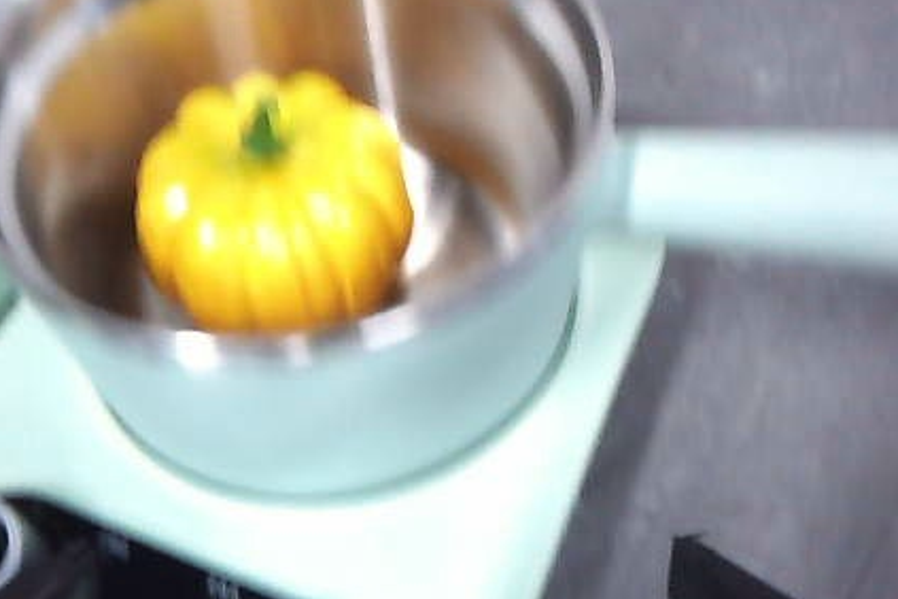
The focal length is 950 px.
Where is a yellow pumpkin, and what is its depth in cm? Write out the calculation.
Location: (272, 207)
Edges: (136, 202), (408, 202)
Apparent span = 408 - 136 = 272 px
Physical span ~ 7.4 cm
Distance from the camera = focal length * physical span / apparent span = 950 * 7.4 / 272 = 25.8 cm
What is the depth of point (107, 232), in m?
0.270
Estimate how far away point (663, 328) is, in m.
0.345
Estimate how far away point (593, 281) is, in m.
0.291
